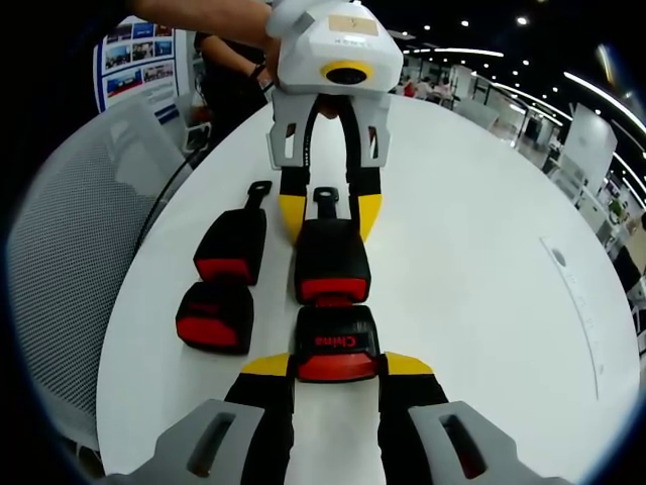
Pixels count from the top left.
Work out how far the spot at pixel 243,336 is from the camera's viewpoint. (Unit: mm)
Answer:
Roughly 119 mm.
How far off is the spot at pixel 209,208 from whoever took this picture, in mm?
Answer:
232 mm from the camera.
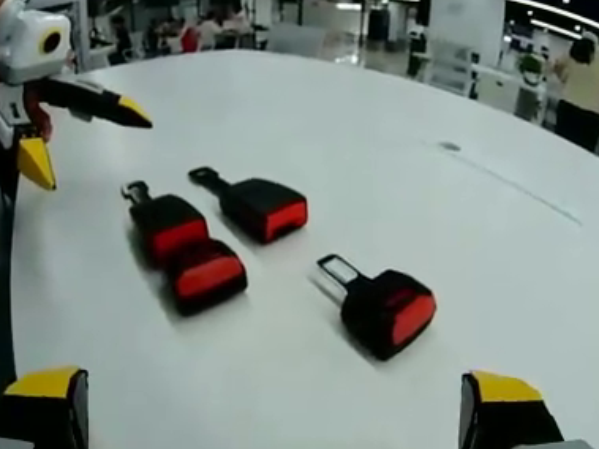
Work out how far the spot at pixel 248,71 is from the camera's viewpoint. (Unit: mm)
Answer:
Roughly 999 mm.
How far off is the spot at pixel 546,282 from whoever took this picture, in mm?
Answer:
254 mm from the camera.
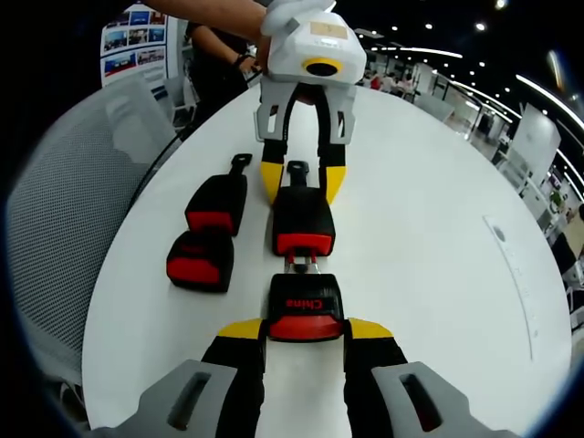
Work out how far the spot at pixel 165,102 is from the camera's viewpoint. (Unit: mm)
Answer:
Roughly 1253 mm.
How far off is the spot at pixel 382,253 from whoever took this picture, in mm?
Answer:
179 mm from the camera.
